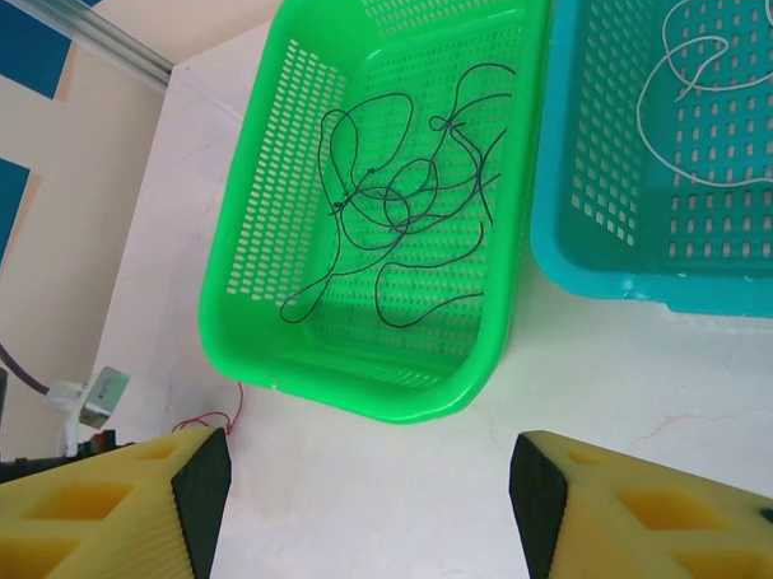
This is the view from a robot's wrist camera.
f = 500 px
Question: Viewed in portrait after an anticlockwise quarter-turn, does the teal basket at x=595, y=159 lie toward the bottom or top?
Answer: top

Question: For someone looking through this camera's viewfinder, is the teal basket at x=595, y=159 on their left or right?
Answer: right

